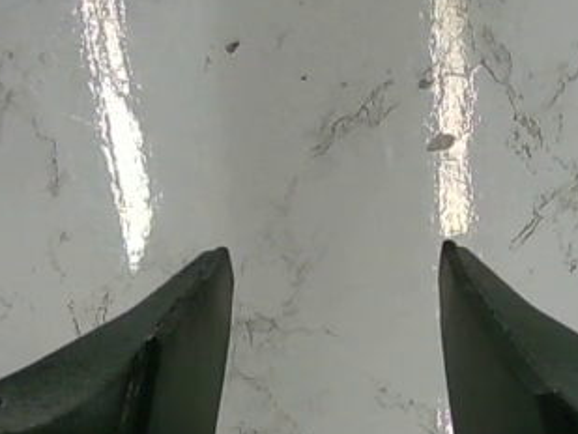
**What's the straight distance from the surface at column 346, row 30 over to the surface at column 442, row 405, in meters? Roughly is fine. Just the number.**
0.17

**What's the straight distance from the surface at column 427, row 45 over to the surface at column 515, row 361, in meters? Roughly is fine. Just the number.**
0.20

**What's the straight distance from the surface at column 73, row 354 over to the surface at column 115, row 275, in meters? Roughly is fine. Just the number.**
0.20

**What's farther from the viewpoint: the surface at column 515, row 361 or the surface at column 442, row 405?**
surface at column 442, row 405

